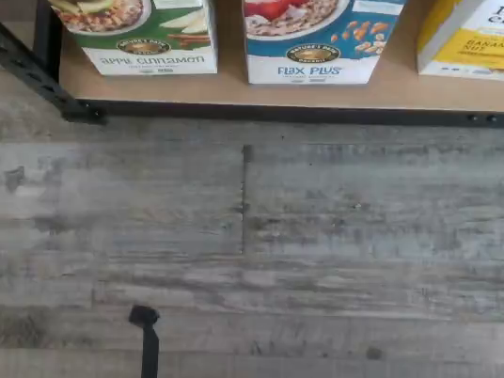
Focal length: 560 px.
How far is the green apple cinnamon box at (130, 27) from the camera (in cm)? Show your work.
Real size ≈ 12.8 cm
Endpoints: (66, 27), (213, 27)
Size in the image = 213 − 66 = 147 px
Depth = focal length × real size / size in the image = 560 × 12.8 / 147 = 48.8 cm
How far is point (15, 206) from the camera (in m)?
0.69
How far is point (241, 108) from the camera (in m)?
0.63
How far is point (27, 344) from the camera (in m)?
0.68
